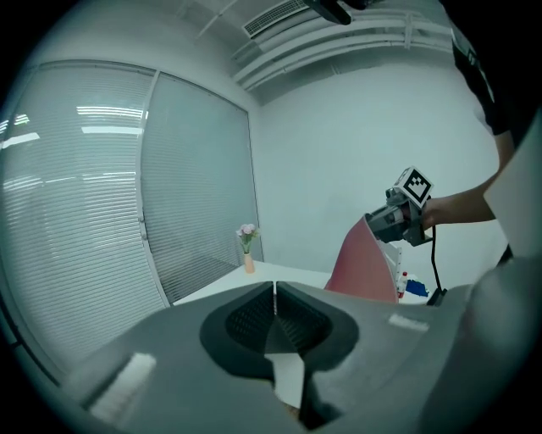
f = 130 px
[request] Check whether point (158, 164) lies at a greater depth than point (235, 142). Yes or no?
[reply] No.
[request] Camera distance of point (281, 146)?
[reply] 1.44 m.
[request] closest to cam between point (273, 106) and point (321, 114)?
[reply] Point (321, 114).
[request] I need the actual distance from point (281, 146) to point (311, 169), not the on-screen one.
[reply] 0.49 m.
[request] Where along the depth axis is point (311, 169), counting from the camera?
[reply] 1.30 m.
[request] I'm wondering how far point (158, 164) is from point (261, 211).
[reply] 1.09 m.
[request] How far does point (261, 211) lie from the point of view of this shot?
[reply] 1.49 m.
